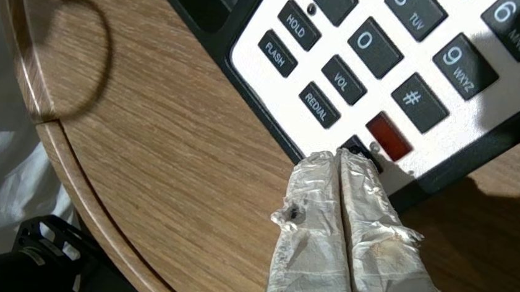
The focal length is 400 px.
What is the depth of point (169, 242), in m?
0.236
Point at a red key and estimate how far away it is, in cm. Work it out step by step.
Pixel: (388, 136)
Endpoints: (374, 118), (403, 156)
Size in the image = √((403 - 374)² + (156 - 118)²) = 48 px
True size ≈ 1.5 cm
Depth = focal length · true size / size in the image = 400 · 1.5 / 48 = 12.5 cm
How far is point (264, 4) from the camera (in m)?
0.123
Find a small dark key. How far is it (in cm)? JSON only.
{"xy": [359, 146], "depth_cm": 12.8}
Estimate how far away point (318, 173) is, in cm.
11.8
